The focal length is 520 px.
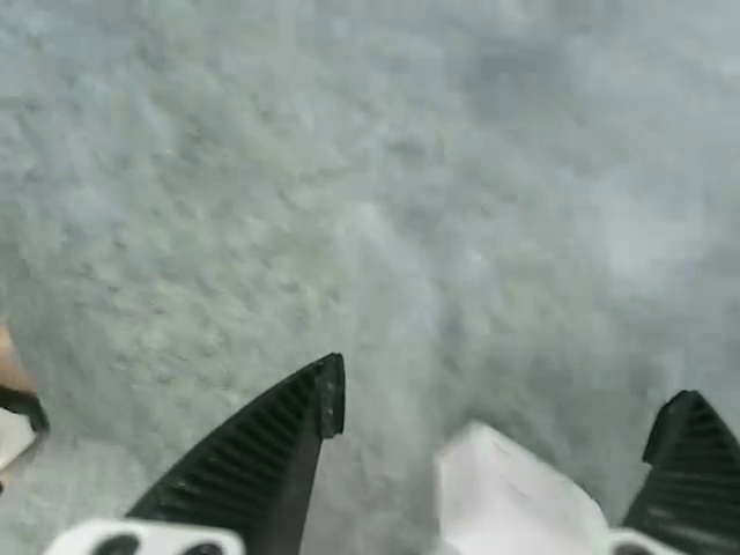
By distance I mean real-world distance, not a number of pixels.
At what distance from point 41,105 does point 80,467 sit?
13.8 centimetres

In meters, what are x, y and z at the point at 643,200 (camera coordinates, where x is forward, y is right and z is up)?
(0.123, 0.062, 0.018)

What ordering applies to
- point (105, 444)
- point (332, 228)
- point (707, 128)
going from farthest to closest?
1. point (105, 444)
2. point (332, 228)
3. point (707, 128)

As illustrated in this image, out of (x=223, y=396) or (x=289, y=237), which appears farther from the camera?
(x=223, y=396)

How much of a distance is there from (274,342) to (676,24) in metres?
0.129

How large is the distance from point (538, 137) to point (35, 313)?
16.2cm

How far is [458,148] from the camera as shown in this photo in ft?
0.410

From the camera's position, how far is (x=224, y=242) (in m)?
0.147

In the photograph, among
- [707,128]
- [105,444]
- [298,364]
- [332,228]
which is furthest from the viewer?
[105,444]

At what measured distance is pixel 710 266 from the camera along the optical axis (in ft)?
0.417

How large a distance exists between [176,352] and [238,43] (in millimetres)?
96

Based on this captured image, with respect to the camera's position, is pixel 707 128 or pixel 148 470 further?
pixel 148 470

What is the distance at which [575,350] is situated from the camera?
144 millimetres

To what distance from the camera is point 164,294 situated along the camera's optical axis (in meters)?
0.158

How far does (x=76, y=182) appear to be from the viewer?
14.5 centimetres

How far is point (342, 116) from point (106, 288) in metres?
0.092

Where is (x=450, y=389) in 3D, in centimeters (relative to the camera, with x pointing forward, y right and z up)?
(15.7, 2.1, -3.4)

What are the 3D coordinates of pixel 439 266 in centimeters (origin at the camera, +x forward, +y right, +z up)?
(13.9, 1.6, 0.3)

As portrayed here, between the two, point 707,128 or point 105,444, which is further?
point 105,444

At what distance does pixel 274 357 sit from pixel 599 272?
97mm

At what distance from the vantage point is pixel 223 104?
0.130 metres

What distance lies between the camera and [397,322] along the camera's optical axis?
0.491 ft

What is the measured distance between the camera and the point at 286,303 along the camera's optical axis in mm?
152
